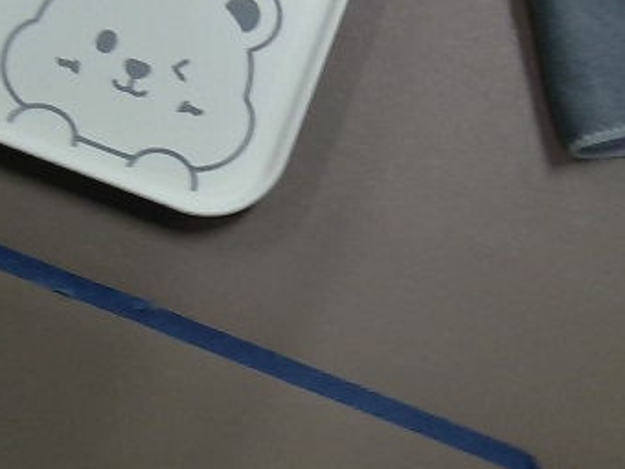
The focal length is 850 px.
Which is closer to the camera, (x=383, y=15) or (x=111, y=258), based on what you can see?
(x=111, y=258)

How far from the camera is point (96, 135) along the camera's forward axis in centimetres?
36.2

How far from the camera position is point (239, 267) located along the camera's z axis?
36.3 cm

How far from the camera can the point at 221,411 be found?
0.353 meters

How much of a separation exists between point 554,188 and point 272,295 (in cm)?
13.4

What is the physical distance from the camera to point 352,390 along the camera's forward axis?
1.189 feet

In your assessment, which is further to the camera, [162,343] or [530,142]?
[530,142]

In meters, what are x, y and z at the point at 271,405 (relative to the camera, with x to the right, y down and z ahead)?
(-0.017, 0.072, 0.356)

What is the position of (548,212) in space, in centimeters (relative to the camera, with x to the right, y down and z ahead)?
(10.3, -0.9, 38.7)

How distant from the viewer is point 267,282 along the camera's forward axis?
0.364 m

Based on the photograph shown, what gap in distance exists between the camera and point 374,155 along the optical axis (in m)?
0.380

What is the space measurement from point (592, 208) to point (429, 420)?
0.390 feet

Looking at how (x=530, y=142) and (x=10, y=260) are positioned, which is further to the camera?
(x=530, y=142)

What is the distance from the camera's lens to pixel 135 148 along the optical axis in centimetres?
36.4

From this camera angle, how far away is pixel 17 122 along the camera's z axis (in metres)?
0.358

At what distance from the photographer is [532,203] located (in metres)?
0.386

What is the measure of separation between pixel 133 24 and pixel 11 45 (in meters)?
0.053

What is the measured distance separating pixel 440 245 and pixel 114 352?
14.8cm

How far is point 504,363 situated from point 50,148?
0.216 m

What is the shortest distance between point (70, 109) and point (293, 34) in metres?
0.103

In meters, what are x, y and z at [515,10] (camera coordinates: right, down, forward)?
(0.091, -0.101, 0.399)
